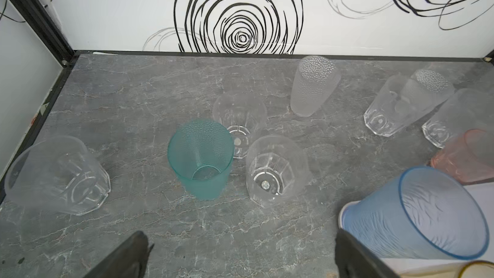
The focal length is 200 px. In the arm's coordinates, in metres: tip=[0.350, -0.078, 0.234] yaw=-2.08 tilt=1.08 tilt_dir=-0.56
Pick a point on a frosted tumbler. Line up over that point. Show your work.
Frosted tumbler: pixel (421, 218)
Going straight down, the gripper lands at: (226, 264)
Error right in the picture ≈ 0.243 m
Error up in the picture ≈ 0.041 m
Picture right, in the arm's axes = (cos(yaw), sin(yaw)) = (cos(-2.08), sin(-2.08)) = (-0.487, -0.873)
Picture up, in the arm's axes = (-sin(yaw), cos(yaw)) = (0.873, -0.487)
Move = error right · picture right + error up · picture up = 0.243 · (-0.487, -0.873) + 0.041 · (0.873, -0.487) = (-0.083, -0.232) m
Target = tip + move = (0.350, -0.078) + (-0.083, -0.232) = (0.267, -0.310) m
Length of the move = √((-0.083)² + (-0.232)²) = 0.246 m
Lined up before moving (within 0.02 m)? 0.246 ≥ 0.02, so no
